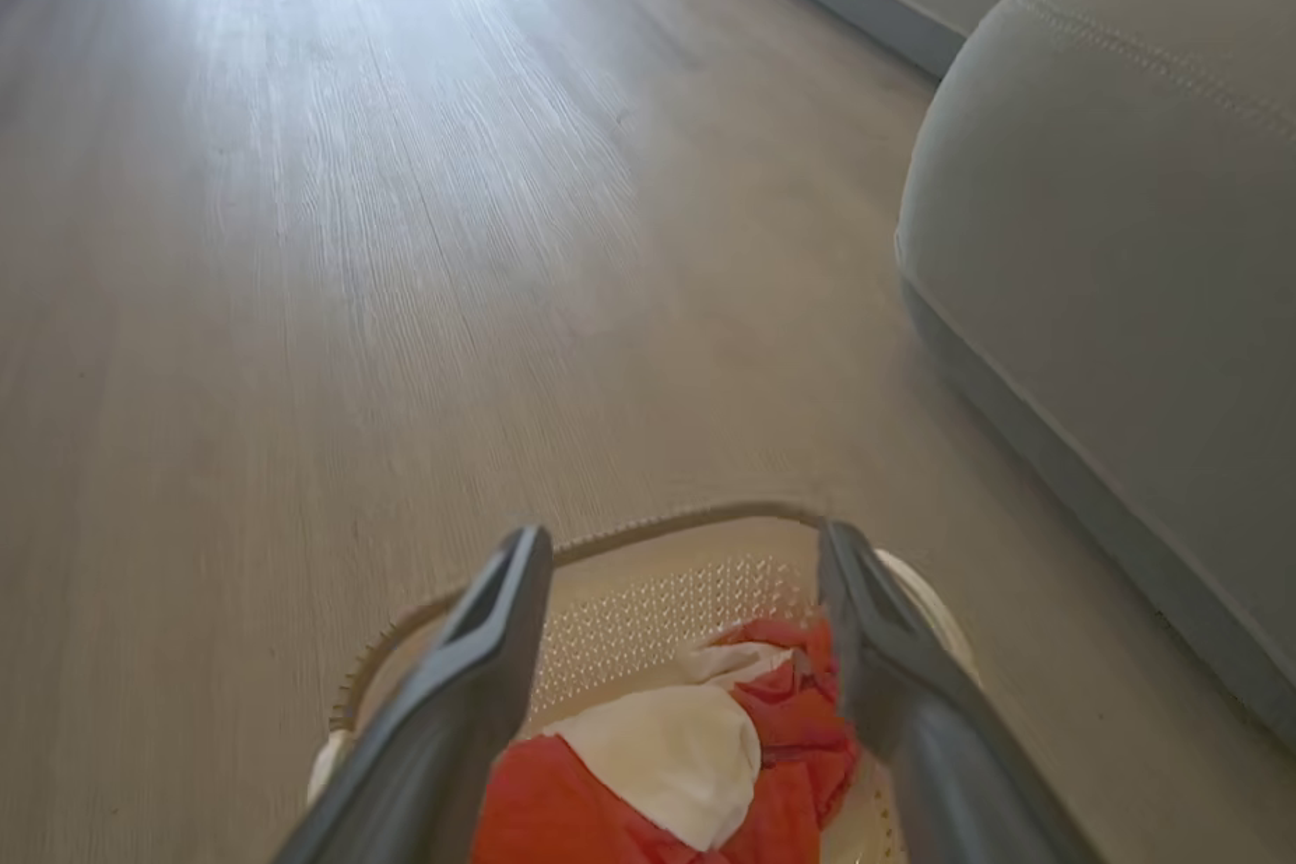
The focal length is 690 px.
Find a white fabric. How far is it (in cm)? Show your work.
Location: (663, 743)
Endpoints: (619, 698), (746, 810)
Apparent size = √((746 − 619)² + (810 − 698)²) = 169 px
Physical size ≈ 9.5 cm
Depth = focal length × physical size ÷ apparent size = 690 × 9.5 ÷ 169 = 38.8 cm
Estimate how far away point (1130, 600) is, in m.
0.546
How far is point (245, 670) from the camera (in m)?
0.497
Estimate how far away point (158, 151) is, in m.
0.981
